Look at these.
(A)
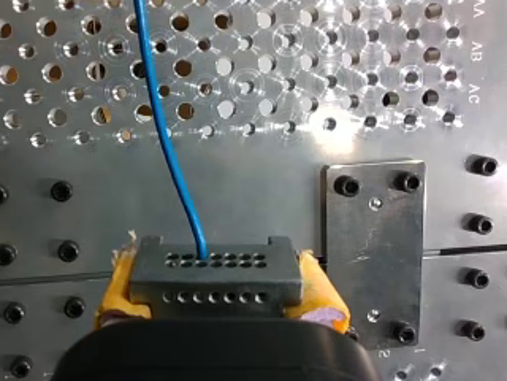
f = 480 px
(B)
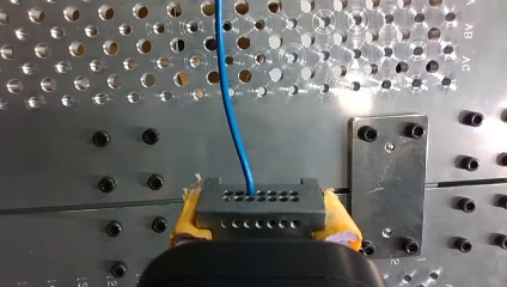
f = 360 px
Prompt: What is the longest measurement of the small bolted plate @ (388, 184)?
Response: Maybe 0.100 meters.

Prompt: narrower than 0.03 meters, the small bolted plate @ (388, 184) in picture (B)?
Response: no

